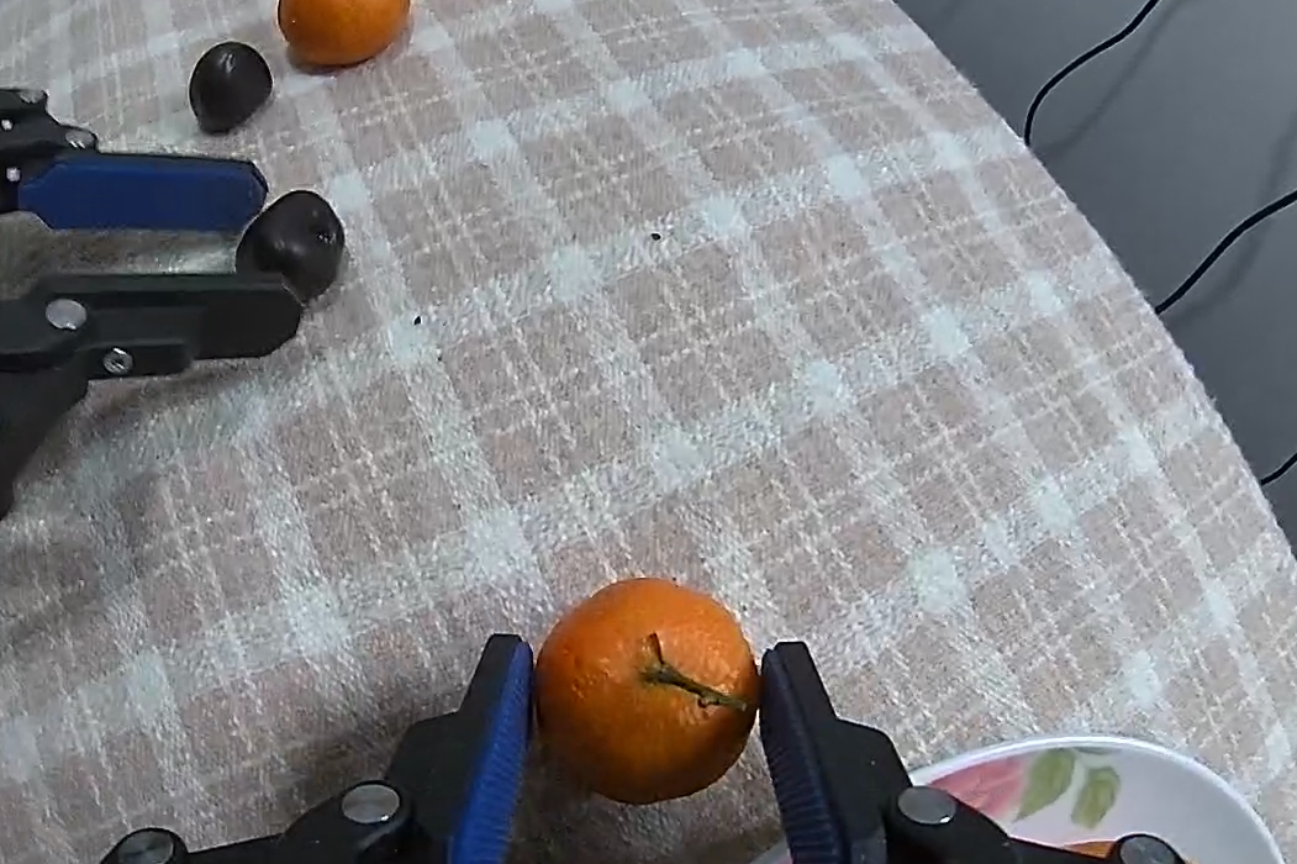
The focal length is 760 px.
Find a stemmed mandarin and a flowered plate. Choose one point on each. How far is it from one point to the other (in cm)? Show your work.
Stemmed mandarin: at (648, 705), depth ≈ 10.8 cm
Flowered plate: at (1229, 809), depth ≈ 10.6 cm
Gap in the image plane ≈ 12.2 cm
Depth gap = 10.8 - 10.6 = 0.2 cm
Total distance = √(gap in the image plane² + depth gap²) = √(12.2² + 0.2²) = 12.2 cm
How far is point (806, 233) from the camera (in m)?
0.177
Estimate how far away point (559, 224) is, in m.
0.170
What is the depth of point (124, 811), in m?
0.114
